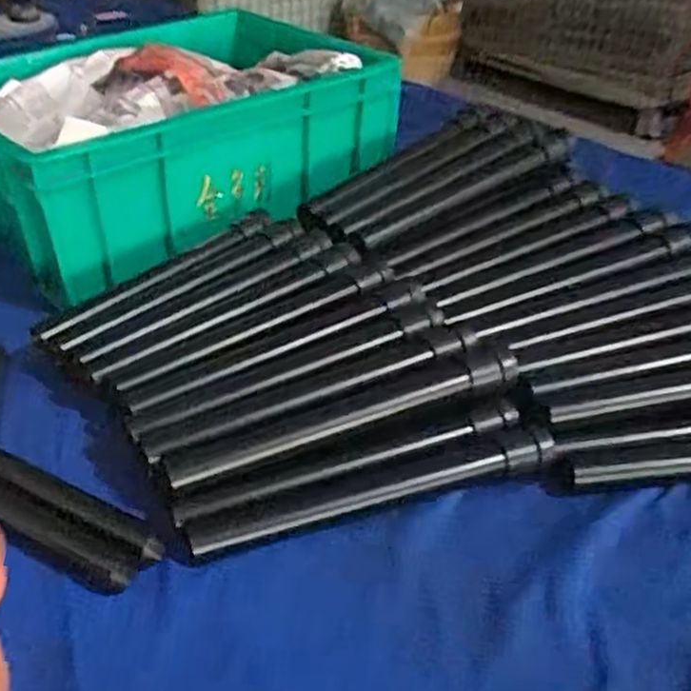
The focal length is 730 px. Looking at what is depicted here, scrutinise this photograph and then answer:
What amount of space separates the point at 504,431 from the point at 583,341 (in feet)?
0.347

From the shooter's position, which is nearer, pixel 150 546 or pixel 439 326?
pixel 150 546

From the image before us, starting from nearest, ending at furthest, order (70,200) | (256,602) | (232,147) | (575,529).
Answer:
(256,602)
(575,529)
(70,200)
(232,147)

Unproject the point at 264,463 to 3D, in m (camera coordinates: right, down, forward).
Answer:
(-0.053, 0.076, 0.463)

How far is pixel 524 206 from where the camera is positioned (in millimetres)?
727

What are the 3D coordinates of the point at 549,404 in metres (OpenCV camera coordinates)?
(0.137, 0.043, 0.515)

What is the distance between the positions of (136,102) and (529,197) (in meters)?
0.367

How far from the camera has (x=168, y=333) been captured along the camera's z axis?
1.881 ft

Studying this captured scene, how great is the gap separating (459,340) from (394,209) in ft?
0.658

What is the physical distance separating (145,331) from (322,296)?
14.3cm

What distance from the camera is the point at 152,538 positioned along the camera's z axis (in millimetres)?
433

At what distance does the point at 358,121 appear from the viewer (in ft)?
2.617

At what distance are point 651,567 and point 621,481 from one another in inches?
2.70

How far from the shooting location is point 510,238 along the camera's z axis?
2.265 ft

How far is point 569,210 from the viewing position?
0.718m

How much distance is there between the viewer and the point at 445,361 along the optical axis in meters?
0.526

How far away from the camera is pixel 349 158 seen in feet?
2.695

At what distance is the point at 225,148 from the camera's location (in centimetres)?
69.9

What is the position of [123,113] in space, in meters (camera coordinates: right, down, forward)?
(-0.201, -0.199, 0.695)

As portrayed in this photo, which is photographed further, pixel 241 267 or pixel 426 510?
pixel 241 267

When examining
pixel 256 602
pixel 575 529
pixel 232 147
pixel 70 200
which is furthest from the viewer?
pixel 232 147

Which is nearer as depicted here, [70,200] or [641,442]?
[641,442]

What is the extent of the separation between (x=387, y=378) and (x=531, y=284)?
0.607 feet
